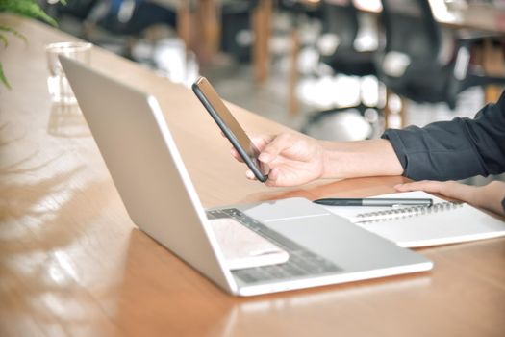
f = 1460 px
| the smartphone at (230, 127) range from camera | 1.6 m |
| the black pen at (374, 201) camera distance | 1.6 m |
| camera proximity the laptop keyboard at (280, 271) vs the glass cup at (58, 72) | the laptop keyboard |
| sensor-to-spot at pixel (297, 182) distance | 1.7 m |
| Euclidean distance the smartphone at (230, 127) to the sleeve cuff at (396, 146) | 0.3 m |
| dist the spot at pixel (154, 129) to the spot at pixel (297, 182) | 0.4 m |
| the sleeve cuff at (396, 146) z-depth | 1.8 m |
